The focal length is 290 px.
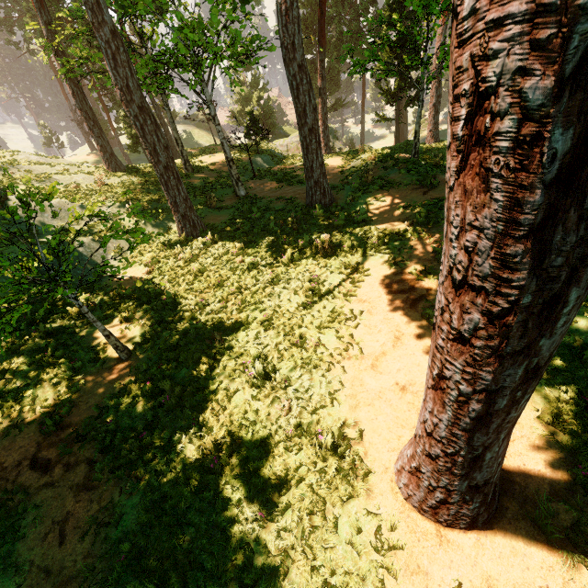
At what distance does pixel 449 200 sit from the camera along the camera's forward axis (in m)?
1.83

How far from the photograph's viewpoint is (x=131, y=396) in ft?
24.1

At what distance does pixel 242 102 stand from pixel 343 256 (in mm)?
49800

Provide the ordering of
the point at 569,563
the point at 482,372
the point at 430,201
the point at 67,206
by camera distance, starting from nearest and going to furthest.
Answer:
the point at 482,372 < the point at 569,563 < the point at 430,201 < the point at 67,206

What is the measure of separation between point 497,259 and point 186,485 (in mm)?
6117

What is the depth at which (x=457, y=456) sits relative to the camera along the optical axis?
3.16 m

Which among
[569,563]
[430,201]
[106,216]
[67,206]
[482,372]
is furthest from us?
[67,206]

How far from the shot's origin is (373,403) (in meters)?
5.94

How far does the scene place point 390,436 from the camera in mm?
5363

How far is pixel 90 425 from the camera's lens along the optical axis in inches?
272

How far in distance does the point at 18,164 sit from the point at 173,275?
16084 millimetres

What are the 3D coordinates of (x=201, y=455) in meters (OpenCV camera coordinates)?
(-1.83, 3.20, 5.83)

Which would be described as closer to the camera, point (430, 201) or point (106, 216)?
point (106, 216)

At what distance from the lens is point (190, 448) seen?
19.7 ft

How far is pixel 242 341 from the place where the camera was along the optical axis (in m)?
8.20

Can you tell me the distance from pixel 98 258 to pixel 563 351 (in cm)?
1635

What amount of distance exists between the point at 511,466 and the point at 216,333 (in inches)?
270

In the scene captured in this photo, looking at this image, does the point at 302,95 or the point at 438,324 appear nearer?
the point at 438,324

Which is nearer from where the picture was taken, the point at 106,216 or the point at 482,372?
the point at 482,372

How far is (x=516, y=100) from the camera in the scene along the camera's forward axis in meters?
1.24

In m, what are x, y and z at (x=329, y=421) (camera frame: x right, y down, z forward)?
(0.71, 2.54, 5.88)

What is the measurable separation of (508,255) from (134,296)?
12.0 metres

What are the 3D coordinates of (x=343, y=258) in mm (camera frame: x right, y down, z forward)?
(1736, -1249, 10383)
